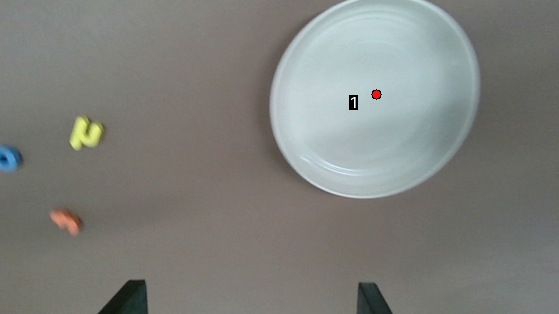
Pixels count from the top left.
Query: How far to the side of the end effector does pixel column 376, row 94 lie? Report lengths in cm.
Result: 11.0cm right
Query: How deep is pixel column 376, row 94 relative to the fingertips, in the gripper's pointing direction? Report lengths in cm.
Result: approx. 20.7cm
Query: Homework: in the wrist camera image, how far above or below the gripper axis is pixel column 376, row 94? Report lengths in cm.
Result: 10.2cm up
